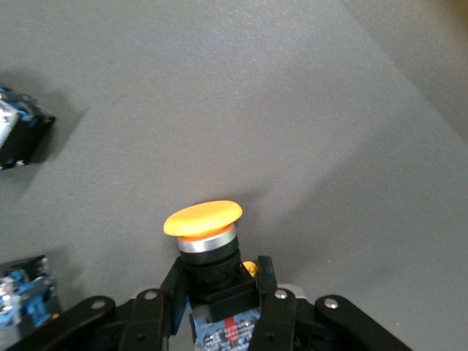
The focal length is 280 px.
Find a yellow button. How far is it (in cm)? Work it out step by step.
Position in the image: (207, 217)
Endpoints: (164, 226), (242, 213)
Size in the image = sqrt((242 - 164)^2 + (226 - 213)^2) = 79 px
Physical size ≈ 3.9 cm
Distance from the camera = focal length * physical size / size in the image = 280 * 3.9 / 79 = 13.8 cm
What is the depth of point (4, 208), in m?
0.15
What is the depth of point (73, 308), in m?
0.11
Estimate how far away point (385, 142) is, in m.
0.16
